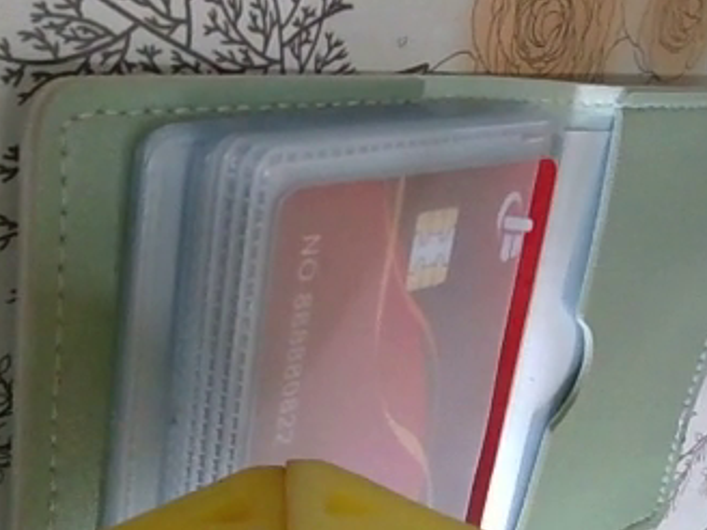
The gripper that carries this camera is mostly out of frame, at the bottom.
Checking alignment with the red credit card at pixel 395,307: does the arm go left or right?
Right.
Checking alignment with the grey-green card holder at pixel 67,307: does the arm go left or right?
Left.
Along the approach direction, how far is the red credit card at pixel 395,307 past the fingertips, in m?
0.022 m.
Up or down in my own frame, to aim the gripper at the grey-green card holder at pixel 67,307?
Up.
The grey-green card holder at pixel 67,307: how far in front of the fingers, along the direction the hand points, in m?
0.009 m.
